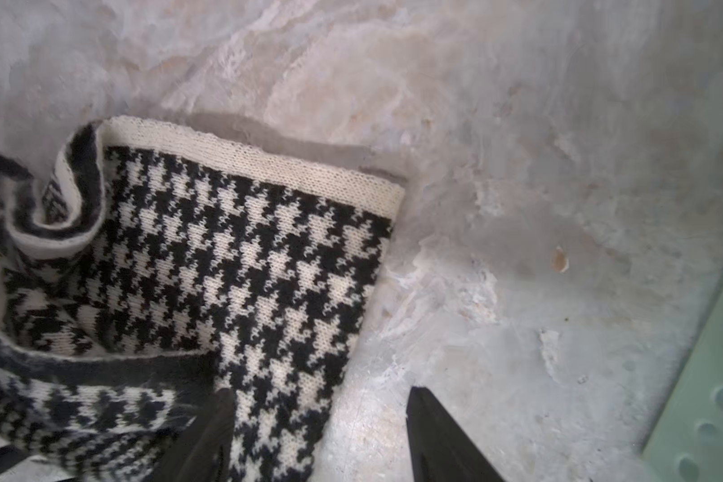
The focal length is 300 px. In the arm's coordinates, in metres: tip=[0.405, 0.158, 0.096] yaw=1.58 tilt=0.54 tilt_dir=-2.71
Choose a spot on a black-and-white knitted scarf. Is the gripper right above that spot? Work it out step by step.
Black-and-white knitted scarf: pixel (143, 284)
Going straight down, the gripper lands at: (360, 319)
Gap right in the image ≈ -0.146 m
Gap up in the image ≈ 0.010 m
Image right, in the arm's axes = (cos(yaw), sin(yaw)) = (cos(1.58), sin(1.58)) = (-0.009, 1.000)
Image up, in the arm's axes = (-sin(yaw), cos(yaw)) = (-1.000, -0.009)
Move = gap right × image right + gap up × image up = -0.146 × (-0.009, 1.000) + 0.010 × (-1.000, -0.009) = (-0.009, -0.146) m
Goal = tip + move = (0.405, 0.158) + (-0.009, -0.146) = (0.396, 0.012) m
Distance to move = √((-0.009)² + (-0.146)²) = 0.146 m
Lined up (within 0.02 m)? 0.146 ≥ 0.02, so no
